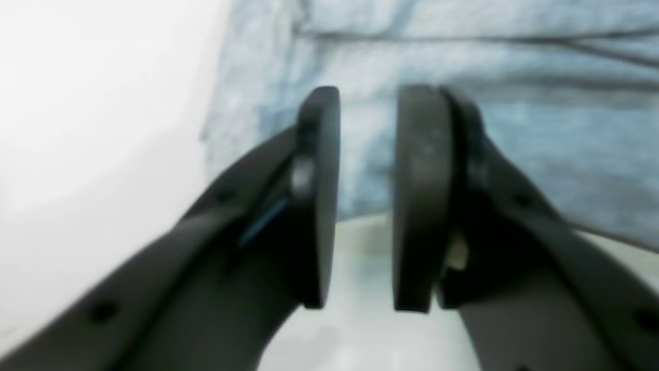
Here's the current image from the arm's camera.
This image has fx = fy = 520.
1. Tell me how far into the scene the spot at pixel (119, 84) sits, measured from the camera.
The spot at pixel (119, 84) sits about 17.5cm away.
2. Say how far the spot at pixel (116, 48) is from the spot at pixel (119, 84).
Somewhere around 1.2cm.
3. Looking at this photo, what's the depth of the spot at pixel (519, 276)?
Its depth is about 7.8cm.
4. How far back from the lens is the spot at pixel (192, 311)?
7.2cm.
